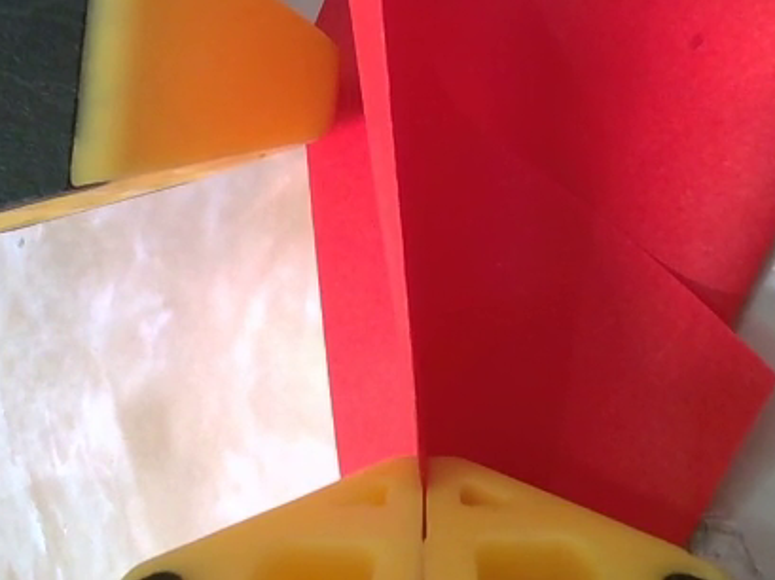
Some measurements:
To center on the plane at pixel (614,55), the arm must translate right.
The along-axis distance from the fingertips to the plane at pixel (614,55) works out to 2.4 cm.
